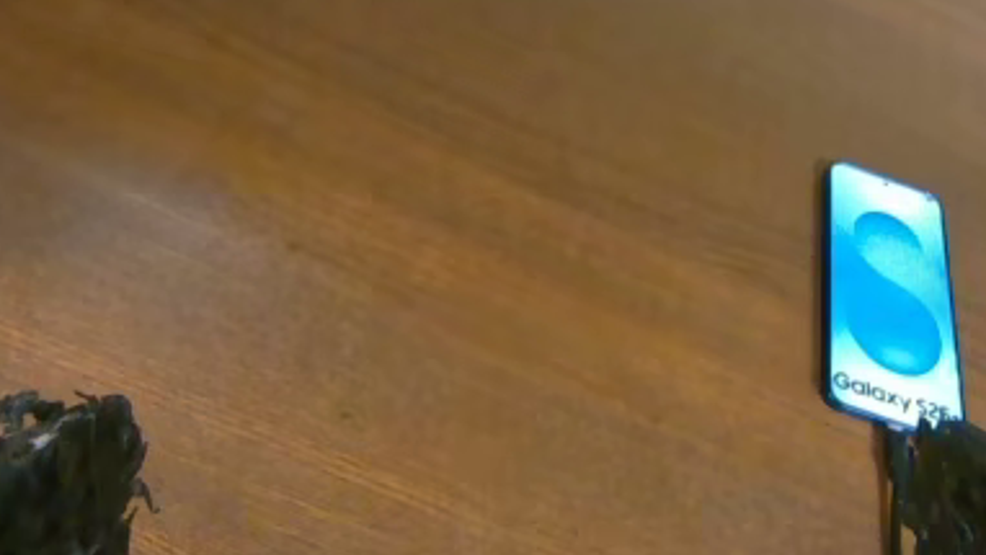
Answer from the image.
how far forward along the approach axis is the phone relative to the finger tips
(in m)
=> 0.302 meters
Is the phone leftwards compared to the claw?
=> No
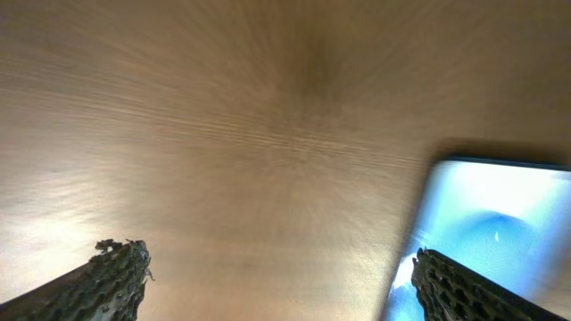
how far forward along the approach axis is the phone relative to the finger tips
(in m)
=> 0.049 meters
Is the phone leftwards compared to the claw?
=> No
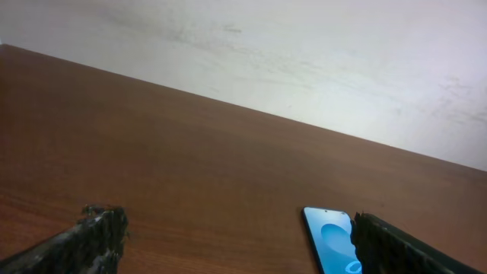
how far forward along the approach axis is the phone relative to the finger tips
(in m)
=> 0.187 meters
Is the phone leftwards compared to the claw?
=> No
